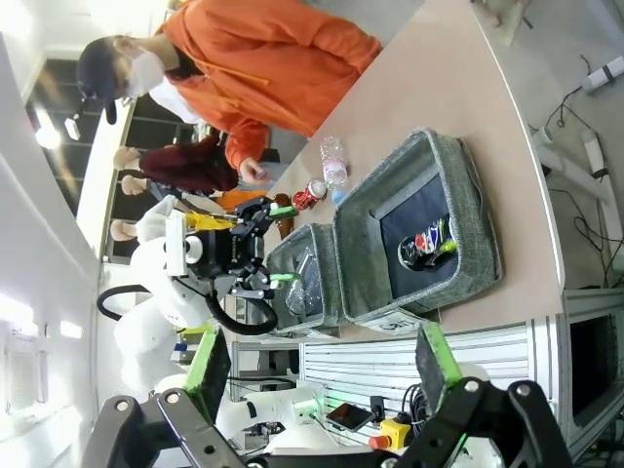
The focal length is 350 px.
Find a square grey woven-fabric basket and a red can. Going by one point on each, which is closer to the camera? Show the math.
Square grey woven-fabric basket: pixel (369, 290), depth ≈ 64.1 cm
Red can: pixel (315, 190), depth ≈ 89.6 cm
Depths: 64.1 < 89.6
Closer to the camera: square grey woven-fabric basket
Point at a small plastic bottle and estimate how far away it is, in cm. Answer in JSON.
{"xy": [332, 151], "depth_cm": 82.2}
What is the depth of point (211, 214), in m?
2.951
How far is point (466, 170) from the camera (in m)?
0.433
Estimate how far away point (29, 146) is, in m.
2.270
